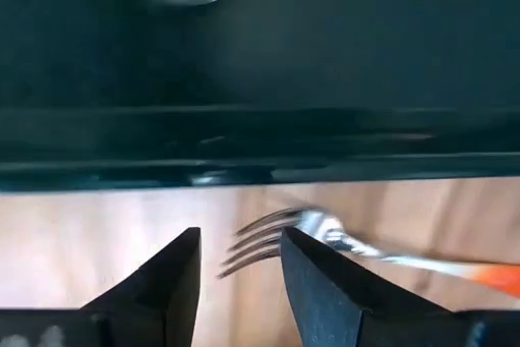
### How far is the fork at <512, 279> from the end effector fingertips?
That's about 181 millimetres.

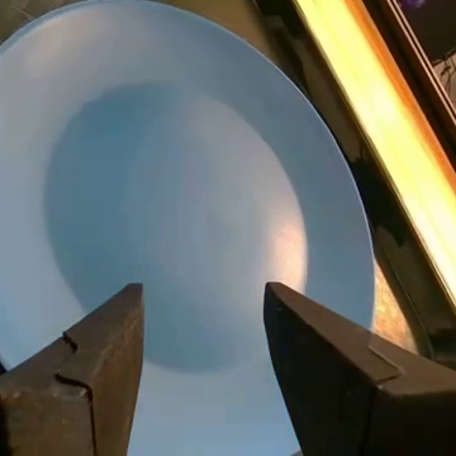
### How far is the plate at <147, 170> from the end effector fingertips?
That's about 118 millimetres.

